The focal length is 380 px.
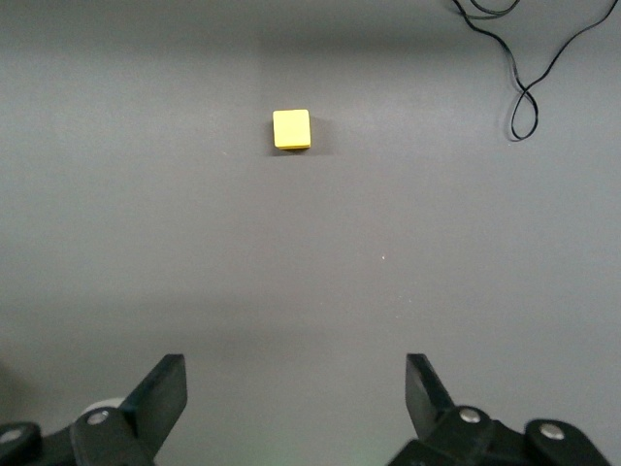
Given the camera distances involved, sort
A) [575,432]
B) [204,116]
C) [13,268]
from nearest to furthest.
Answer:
[575,432] < [204,116] < [13,268]

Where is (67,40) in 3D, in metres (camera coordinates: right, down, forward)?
(-0.378, -0.299, 0.572)

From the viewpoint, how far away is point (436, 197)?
59.4 centimetres

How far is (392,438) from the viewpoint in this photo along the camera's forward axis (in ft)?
2.140

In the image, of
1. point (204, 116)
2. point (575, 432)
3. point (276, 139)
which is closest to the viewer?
point (575, 432)

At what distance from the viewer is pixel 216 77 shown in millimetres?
575

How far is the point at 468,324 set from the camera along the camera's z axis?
0.622 meters

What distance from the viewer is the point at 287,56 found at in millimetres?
569

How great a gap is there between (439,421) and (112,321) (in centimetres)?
65.1

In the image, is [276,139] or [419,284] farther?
[419,284]

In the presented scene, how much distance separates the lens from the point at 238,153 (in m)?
0.590

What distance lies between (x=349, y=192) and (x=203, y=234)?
24.5 cm

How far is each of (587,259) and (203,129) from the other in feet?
2.134

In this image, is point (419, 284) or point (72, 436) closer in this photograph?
point (72, 436)

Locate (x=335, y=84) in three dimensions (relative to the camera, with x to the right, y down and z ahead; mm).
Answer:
(34, -229, 573)

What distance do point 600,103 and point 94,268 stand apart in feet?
2.771

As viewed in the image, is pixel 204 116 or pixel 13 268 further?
pixel 13 268

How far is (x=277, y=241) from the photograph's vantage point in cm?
60.8

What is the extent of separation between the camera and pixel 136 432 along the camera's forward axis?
0.114 metres

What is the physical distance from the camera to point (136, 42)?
0.571m

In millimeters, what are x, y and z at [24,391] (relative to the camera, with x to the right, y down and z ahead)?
(-505, 275, 652)

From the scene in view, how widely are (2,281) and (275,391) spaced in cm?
49.6

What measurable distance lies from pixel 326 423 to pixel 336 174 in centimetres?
42.9
